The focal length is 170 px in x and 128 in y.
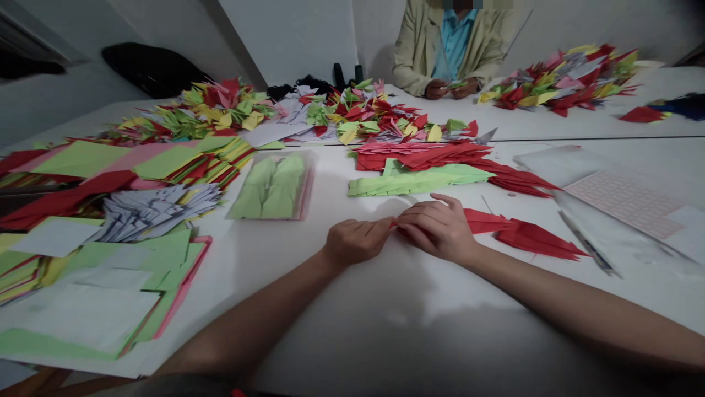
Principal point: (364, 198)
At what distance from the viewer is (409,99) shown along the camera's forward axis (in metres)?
0.67

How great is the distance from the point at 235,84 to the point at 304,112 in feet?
0.87

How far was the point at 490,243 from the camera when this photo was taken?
0.980 ft

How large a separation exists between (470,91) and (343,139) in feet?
1.68

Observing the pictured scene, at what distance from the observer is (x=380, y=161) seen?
0.41m

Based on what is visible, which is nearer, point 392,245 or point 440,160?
point 392,245

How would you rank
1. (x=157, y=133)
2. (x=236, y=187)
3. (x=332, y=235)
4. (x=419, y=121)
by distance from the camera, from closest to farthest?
(x=332, y=235) → (x=236, y=187) → (x=419, y=121) → (x=157, y=133)

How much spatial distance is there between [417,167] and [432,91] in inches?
21.24

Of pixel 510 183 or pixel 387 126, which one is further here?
pixel 387 126

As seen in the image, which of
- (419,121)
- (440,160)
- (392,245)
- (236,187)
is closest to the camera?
(392,245)

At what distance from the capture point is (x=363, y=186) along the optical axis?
0.38 m

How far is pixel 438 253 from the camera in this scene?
231mm

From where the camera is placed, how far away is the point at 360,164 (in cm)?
43.0

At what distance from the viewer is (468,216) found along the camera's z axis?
313 millimetres

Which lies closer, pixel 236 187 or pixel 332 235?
pixel 332 235

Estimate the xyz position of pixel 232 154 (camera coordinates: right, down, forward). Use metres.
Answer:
(-0.358, -0.158, 0.473)

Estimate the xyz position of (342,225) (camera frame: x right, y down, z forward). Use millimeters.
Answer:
(-30, 51, 247)

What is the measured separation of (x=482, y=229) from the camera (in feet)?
1.03

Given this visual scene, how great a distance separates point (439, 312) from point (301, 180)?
0.39 metres

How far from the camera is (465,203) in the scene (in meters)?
0.35

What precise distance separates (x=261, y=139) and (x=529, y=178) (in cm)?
70.5

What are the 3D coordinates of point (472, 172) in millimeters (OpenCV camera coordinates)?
(229, -73, 367)

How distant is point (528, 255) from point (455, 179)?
0.671 feet
